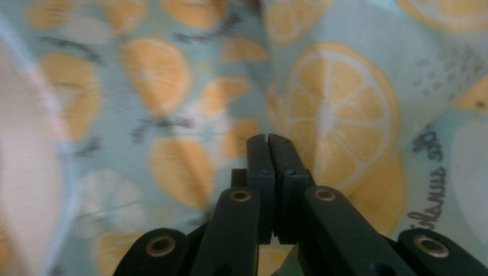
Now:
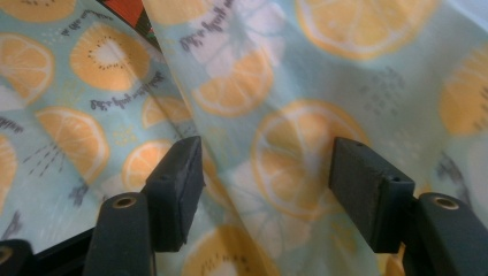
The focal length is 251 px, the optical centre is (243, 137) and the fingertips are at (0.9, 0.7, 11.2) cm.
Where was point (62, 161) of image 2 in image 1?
[151, 86]
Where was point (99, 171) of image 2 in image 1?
[184, 94]
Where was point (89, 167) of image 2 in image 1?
[175, 90]
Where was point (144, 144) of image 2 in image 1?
[221, 76]
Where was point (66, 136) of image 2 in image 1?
[156, 61]
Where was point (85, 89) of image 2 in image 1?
[172, 22]
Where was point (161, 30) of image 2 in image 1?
out of view
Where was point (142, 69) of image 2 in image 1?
[222, 10]
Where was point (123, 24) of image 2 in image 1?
out of view
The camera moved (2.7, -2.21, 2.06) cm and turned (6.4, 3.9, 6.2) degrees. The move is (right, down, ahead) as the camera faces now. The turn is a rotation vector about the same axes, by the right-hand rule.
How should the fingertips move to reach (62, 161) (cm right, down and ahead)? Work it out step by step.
In image 1: (151, 86)
Lens distortion: small
Without the rotation = (151, 86) rotated by (-6.4, -3.9, -6.2) degrees = (129, 125)
Disparity in x = 129 - 62 = 67 px
Pixels from centre = 129 - 243 = -114 px
Depth = (focal length * move right - pixels from centre * move ahead) / disparity = (251 * 2.7 - (-114) * 2.06) / 67 = (677.7 - (-234.84)) / 67 = 912.54 / 67 = 13.6 cm
Right of the camera = (x - centre x) * depth / focal length = (62 - 243) * 13.6 / 251 = -9.8 cm
Down from the camera = (y - centre y) * depth / focal length = (161 - 137) * 13.6 / 251 = 1.3 cm
From the fingertips = (right, down, depth) - fingertips = (-9.8, 1.3, 13.6) - (0.9, 0.7, 11.2) = (-10.7, 0.6, 2.4) cm
Between the fingers? no
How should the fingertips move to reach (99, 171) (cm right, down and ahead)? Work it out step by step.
In image 1: (184, 94)
Lens distortion: small
Without the rotation = (184, 94) rotated by (-6.4, -3.9, -6.2) degrees = (164, 129)
Disparity in x = 164 - 99 = 65 px
Pixels from centre = 164 - 243 = -79 px
Depth = (focal length * move right - pixels from centre * move ahead) / disparity = (251 * 2.7 - (-79) * 2.06) / 65 = (677.7 - (-162.74)) / 65 = 840.44 / 65 = 12.9 cm
Right of the camera = (x - centre x) * depth / focal length = (99 - 243) * 12.9 / 251 = -7.4 cm
Down from the camera = (y - centre y) * depth / focal length = (171 - 137) * 12.9 / 251 = 1.7 cm
From the fingertips = (right, down, depth) - fingertips = (-7.4, 1.7, 12.9) - (0.9, 0.7, 11.2) = (-8.3, 1.0, 1.7) cm
Between the fingers? no
